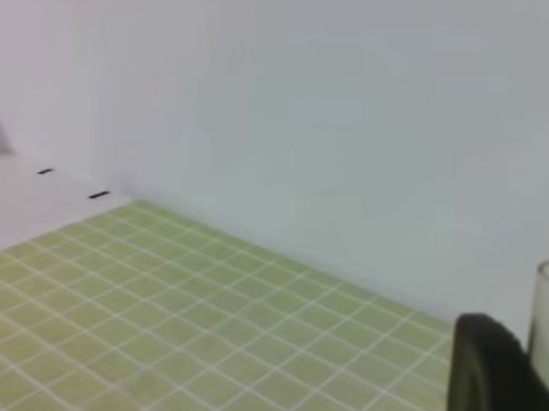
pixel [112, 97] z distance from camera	38 inches
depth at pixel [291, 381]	24 inches
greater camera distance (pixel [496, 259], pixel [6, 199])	pixel [6, 199]
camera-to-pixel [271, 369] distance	25 inches
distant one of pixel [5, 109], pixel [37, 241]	pixel [5, 109]
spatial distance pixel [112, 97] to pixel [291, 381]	20 inches
